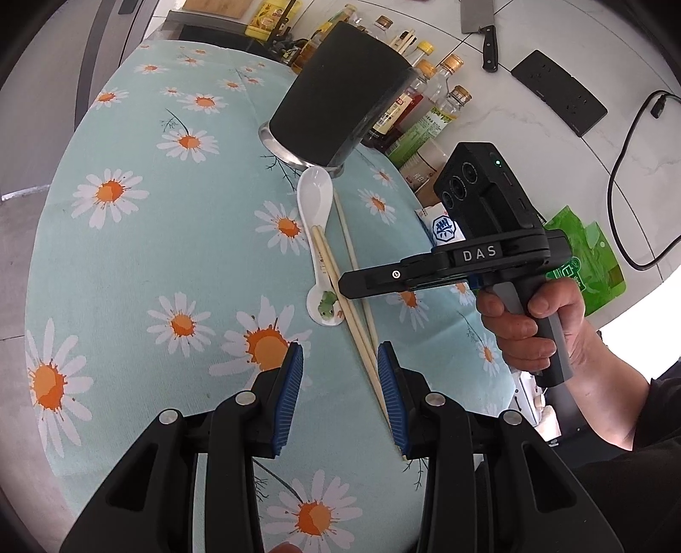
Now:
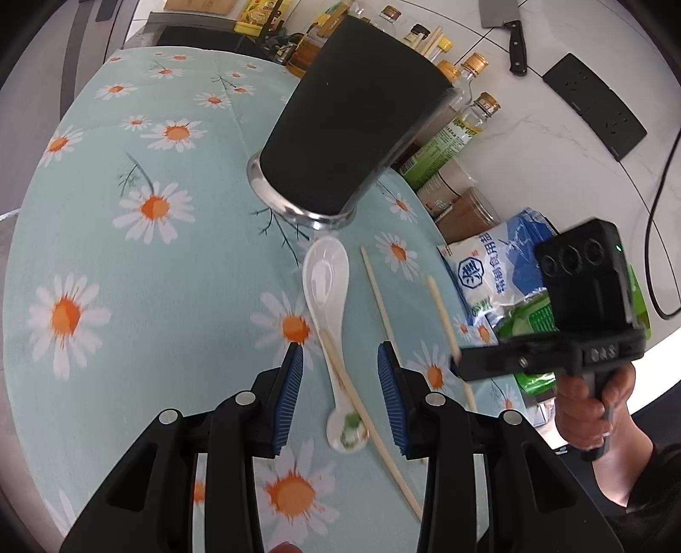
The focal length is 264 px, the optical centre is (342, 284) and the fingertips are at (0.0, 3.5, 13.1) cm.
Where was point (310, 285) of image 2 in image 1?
[302, 198]
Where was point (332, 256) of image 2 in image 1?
[320, 181]
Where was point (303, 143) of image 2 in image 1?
[302, 109]
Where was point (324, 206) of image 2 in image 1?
[317, 159]
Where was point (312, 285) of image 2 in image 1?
[304, 199]
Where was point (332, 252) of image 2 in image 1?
[321, 178]
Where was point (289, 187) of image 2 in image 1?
[291, 142]
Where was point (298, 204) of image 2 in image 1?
[298, 155]
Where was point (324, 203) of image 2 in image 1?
[318, 157]
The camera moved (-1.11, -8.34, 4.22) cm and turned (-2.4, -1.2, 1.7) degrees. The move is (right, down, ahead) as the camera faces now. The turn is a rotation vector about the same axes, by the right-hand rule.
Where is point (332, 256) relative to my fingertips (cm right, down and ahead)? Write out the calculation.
In image 1: (320, 181)
Lens distortion: too large to triangulate
Depth by eye ~ 18.0 cm
Right of the camera = (x - centre x) * depth / focal length = (332 - 342) * 18.0 / 264 = -0.7 cm
Down from the camera = (y - centre y) * depth / focal length = (256 - 284) * 18.0 / 264 = -1.9 cm
From the fingertips = (right, down, depth) - fingertips = (-0.7, -1.9, 18.0) - (0.0, 3.5, 13.1) = (-0.7, -5.4, 4.9) cm
Between the fingers? no
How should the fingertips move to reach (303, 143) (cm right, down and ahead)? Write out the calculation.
In image 1: (302, 109)
Lens distortion: too large to triangulate
Depth by eye ~ 17.4 cm
Right of the camera ~ -2.9 cm
Down from the camera ~ -10.5 cm
From the fingertips = (right, down, depth) - fingertips = (-2.9, -10.5, 17.4) - (0.0, 3.5, 13.1) = (-2.9, -14.0, 4.3) cm
Between the fingers? no
